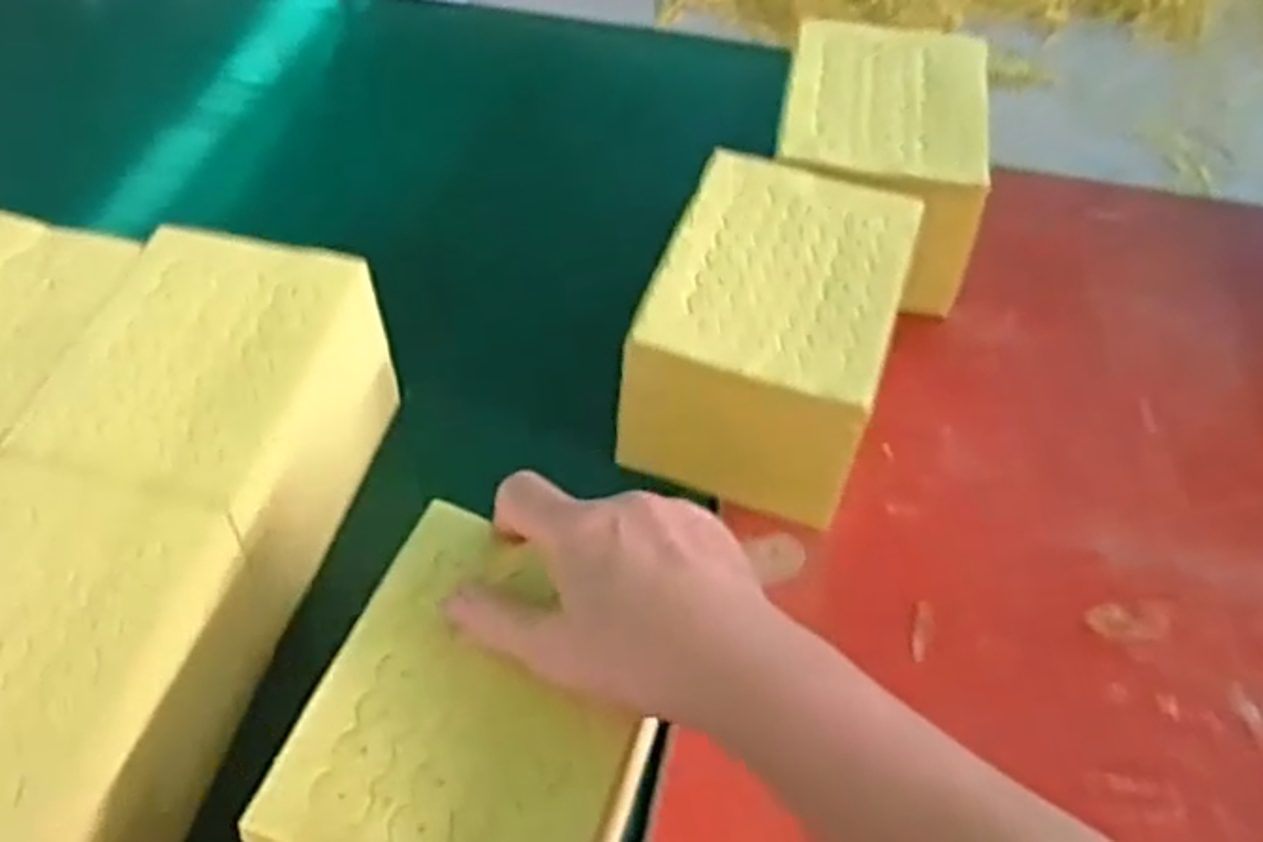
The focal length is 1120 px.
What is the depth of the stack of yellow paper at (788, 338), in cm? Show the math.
Edge pixels: (811, 171), (718, 499)
Physical size ≈ 18.9 cm
Size in pixels = sqrt((811 - 718)^2 + (499 - 171)^2) = 341 px
Distance = focal length * physical size / size in pixels = 1120 * 18.9 / 341 = 62.1 cm
